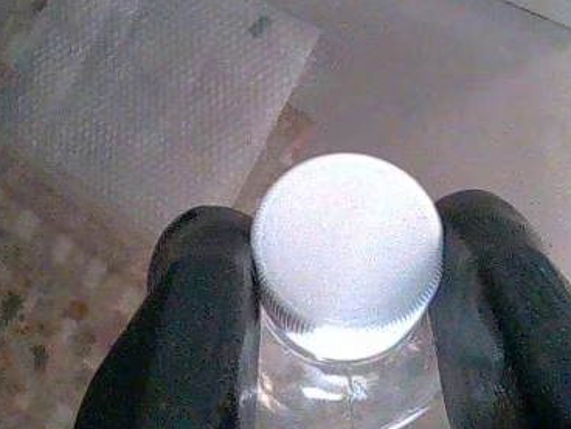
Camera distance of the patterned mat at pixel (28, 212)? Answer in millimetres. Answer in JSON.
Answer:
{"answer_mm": 765}
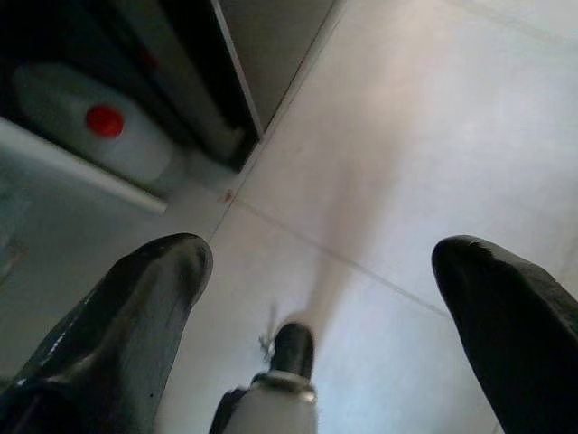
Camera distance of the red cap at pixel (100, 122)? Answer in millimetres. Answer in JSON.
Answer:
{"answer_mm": 486}
